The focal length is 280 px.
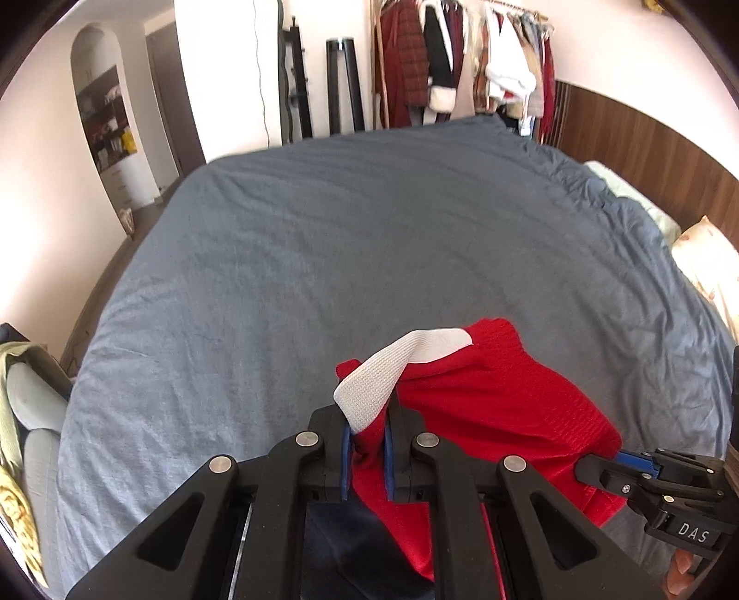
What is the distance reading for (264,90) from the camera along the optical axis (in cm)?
106.7

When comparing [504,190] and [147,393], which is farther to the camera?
[504,190]

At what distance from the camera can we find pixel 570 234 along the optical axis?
0.536 meters

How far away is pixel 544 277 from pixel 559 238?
177 millimetres

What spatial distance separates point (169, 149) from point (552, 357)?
3.563 m

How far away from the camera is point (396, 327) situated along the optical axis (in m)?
0.386

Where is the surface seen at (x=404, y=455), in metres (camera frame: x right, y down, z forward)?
(0.010, 0.037, 0.067)

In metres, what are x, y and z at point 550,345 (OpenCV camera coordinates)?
(0.268, 0.047, 0.351)

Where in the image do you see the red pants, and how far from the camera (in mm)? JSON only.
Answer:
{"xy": [499, 406], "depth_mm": 114}

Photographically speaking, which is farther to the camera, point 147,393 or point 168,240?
point 168,240

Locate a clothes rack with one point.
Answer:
[467,60]

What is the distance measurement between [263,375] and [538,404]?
31.9 centimetres

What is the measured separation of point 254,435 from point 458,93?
144.8cm

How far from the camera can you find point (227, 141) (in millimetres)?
1259

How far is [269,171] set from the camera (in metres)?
0.801

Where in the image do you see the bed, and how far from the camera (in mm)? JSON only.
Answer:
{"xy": [324, 259], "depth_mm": 491}

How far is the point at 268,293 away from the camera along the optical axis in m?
0.445

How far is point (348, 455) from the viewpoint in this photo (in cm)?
7.1

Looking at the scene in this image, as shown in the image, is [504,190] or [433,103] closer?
[504,190]

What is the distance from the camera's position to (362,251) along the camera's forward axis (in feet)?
1.634

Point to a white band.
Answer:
(393, 374)
